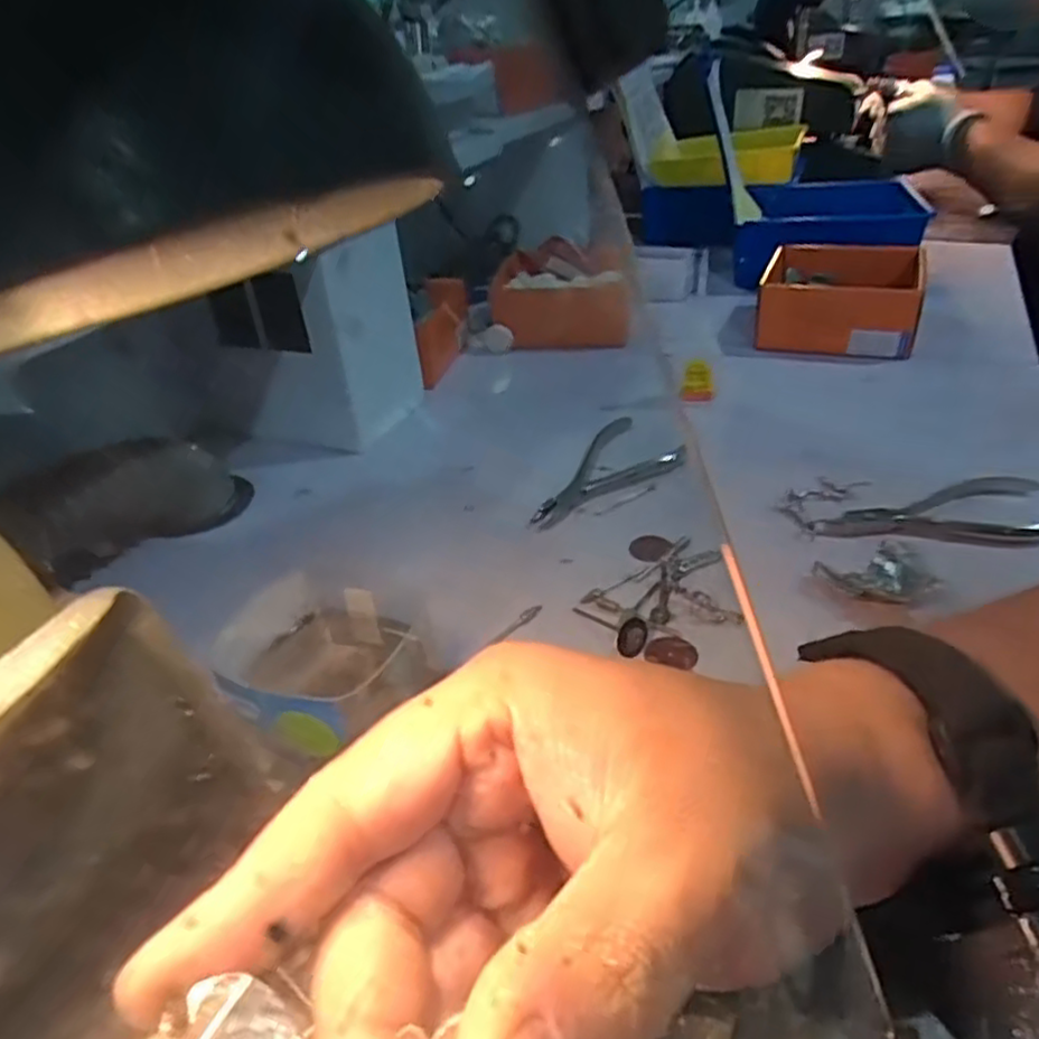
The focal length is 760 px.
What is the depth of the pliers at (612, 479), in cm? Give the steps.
Opposite edges: (529, 521), (684, 448)
Physical size across the view ≈ 10.4 cm
Apparent size = √((684 − 529)² + (521 − 448)²) = 171 px
Depth = focal length × physical size / apparent size = 760 × 10.4 / 171 = 46.2 cm
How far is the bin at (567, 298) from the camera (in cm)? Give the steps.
Opposite edges: (488, 293), (629, 293)
Physical size across the view ≈ 12.5 cm
Apparent size = 629 − 488 = 141 px
Depth = focal length × physical size / apparent size = 760 × 12.5 / 141 = 67.4 cm
